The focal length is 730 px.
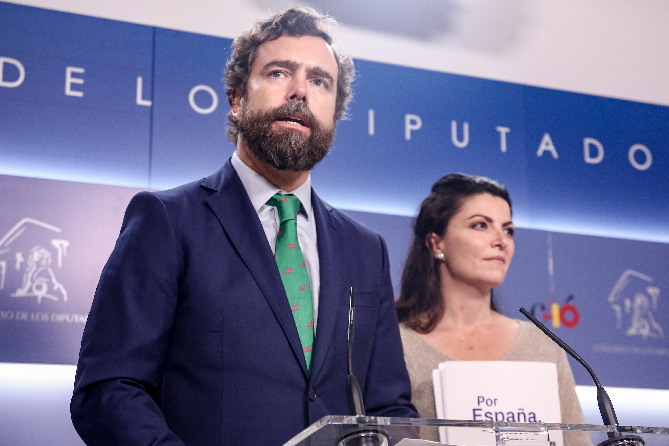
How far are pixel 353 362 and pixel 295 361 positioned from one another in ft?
0.56

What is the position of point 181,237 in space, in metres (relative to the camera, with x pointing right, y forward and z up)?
(-0.37, 1.77, -0.03)

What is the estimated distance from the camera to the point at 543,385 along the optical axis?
2371mm

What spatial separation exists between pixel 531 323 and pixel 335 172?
1066 mm

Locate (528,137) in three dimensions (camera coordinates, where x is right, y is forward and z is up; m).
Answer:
(0.95, 3.58, 0.42)

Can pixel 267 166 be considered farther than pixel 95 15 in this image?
No

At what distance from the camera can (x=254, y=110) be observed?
6.95 ft

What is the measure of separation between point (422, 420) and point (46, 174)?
216 cm

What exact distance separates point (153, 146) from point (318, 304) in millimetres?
1386

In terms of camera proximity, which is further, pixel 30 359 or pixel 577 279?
pixel 577 279

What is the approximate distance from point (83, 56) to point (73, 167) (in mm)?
458

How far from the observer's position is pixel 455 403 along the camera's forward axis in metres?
2.31

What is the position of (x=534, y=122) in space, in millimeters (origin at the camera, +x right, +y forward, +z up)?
(997, 3623, 500)

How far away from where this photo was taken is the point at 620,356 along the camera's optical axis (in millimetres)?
3387

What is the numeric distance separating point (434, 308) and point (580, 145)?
1.29 metres

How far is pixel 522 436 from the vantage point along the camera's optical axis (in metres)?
1.08

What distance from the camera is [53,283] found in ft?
8.85

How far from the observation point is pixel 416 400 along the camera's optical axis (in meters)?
2.62

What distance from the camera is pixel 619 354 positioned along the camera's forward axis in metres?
3.39

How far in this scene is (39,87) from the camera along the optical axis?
2.82 meters

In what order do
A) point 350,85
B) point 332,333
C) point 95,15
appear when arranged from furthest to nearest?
point 95,15, point 350,85, point 332,333

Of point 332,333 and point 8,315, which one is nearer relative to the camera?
point 332,333

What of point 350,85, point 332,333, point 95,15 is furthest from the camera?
point 95,15
